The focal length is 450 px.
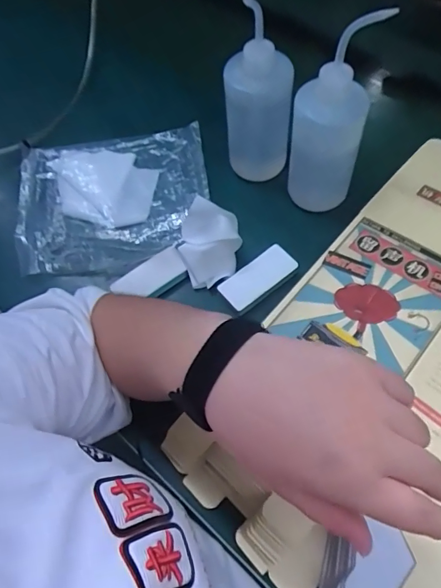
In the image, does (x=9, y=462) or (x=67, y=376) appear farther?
(x=67, y=376)

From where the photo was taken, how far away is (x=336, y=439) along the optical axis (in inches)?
8.67

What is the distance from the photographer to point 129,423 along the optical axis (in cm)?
43.9

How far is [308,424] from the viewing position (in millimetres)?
226

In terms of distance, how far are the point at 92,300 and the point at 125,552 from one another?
21.6cm

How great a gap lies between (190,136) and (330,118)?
222 millimetres

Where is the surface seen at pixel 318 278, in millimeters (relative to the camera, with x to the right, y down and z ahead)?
(101, -16, 459)

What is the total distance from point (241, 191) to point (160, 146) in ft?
0.413

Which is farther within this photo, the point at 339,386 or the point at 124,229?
the point at 124,229

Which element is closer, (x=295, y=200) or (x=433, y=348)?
(x=433, y=348)

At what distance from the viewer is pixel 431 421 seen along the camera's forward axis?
1.243ft

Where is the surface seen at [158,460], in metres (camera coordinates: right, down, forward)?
(-0.061, 0.163, 0.436)

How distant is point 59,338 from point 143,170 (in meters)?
0.326

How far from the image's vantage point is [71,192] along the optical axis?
1.911 feet

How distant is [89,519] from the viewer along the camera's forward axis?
0.885 ft

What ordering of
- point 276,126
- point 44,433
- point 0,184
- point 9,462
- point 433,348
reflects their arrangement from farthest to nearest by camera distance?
point 0,184, point 276,126, point 433,348, point 44,433, point 9,462

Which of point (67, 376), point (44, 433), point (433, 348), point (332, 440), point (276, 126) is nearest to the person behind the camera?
point (332, 440)

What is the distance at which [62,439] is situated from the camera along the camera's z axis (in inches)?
12.00

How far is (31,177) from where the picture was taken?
0.603 metres

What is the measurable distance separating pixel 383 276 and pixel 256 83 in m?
0.236

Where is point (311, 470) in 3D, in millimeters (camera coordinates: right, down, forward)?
(45, 87, 220)

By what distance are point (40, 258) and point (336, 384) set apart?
41.6cm

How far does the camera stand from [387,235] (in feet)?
1.561
